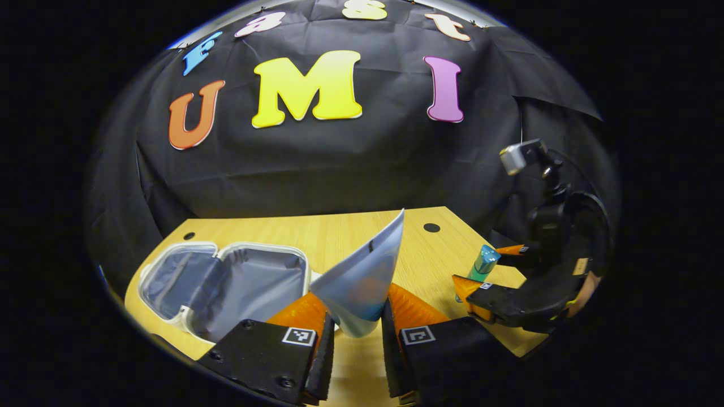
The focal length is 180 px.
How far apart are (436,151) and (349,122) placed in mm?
311

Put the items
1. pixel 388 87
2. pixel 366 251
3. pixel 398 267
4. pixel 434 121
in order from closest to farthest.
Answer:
pixel 366 251 < pixel 398 267 < pixel 388 87 < pixel 434 121

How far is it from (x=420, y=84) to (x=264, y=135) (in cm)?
53.3

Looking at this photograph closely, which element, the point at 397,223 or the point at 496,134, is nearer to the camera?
the point at 397,223

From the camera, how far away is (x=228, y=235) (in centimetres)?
46.3

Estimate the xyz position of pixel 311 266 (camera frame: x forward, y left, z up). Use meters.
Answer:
(0.376, 0.108, -0.149)

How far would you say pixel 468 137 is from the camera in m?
0.543

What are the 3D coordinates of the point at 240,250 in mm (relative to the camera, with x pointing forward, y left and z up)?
(326, 265, -107)

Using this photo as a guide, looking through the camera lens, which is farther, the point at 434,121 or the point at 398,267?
the point at 434,121

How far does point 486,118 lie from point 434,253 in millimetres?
621

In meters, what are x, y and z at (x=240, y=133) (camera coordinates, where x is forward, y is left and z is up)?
(0.437, 0.382, 0.268)

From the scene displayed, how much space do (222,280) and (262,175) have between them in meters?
0.385

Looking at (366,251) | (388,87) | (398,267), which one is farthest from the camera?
(388,87)

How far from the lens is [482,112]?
0.493m

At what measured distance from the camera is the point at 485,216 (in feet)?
2.099

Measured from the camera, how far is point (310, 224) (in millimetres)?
550

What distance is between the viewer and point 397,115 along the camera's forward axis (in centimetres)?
48.2

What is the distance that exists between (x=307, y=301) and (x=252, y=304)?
0.251 metres

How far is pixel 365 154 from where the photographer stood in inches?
20.87

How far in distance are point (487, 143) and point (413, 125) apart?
330 millimetres

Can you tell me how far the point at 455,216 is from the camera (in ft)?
1.877

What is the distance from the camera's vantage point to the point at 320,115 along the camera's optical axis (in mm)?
454

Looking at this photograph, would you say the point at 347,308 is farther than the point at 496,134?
No
